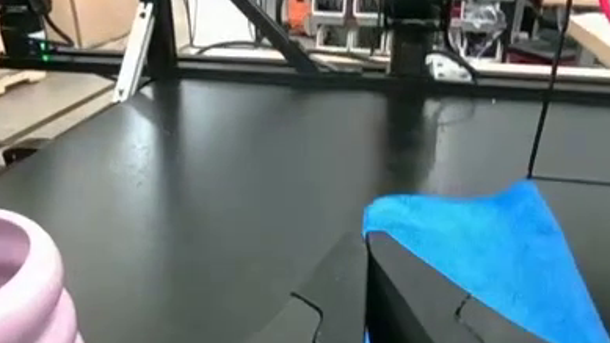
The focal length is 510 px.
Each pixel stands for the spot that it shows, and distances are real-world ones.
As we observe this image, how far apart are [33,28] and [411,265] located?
2.876 feet

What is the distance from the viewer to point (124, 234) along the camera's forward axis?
388 millimetres

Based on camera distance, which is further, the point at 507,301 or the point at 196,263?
the point at 196,263

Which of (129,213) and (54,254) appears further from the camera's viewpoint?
(129,213)

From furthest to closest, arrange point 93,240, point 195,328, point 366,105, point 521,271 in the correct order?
point 366,105 > point 93,240 > point 521,271 > point 195,328

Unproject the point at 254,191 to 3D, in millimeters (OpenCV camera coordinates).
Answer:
(-43, 18, 446)

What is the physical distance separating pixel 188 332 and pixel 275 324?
25.3 cm

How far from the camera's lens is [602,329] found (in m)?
0.282

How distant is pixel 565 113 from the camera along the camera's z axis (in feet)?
2.021

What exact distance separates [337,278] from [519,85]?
2.199 ft

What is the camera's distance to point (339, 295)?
0.074 meters

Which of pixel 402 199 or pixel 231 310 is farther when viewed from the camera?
pixel 402 199

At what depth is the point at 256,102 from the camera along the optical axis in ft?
2.148

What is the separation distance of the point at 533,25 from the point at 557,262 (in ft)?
10.322

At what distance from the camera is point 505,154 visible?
0.511 metres

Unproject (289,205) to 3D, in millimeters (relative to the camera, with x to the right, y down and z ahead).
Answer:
(-13, 28, 424)

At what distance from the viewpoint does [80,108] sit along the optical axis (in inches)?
129.12

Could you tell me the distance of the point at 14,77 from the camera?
3535 millimetres

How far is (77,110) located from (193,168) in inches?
121.82

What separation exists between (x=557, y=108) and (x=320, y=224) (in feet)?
1.322

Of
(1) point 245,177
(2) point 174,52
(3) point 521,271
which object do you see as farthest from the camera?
(2) point 174,52

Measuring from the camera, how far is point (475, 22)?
2.219 m

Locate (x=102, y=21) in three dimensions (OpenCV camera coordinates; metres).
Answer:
(-1.495, -1.116, 3.775)
